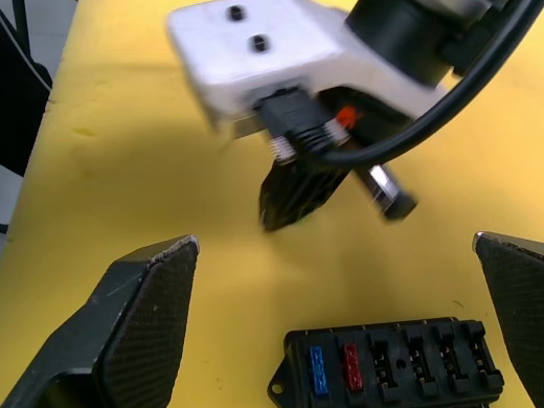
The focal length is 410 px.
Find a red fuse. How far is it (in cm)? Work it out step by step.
Location: (350, 362)
Endpoints: (347, 343), (355, 391)
Apparent size = √((355 − 347)² + (391 − 343)²) = 49 px
Physical size ≈ 2.0 cm
Distance = focal length × physical size ÷ apparent size = 410 × 2.0 ÷ 49 = 16.7 cm
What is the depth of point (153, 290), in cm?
7.3
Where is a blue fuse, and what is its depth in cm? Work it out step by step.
Location: (320, 389)
Endpoints: (314, 346), (321, 397)
Apparent size = √((321 − 314)² + (397 − 346)²) = 51 px
Physical size ≈ 2.1 cm
Distance = focal length × physical size ÷ apparent size = 410 × 2.1 ÷ 51 = 16.9 cm
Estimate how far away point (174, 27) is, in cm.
14.1
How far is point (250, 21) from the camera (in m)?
0.142
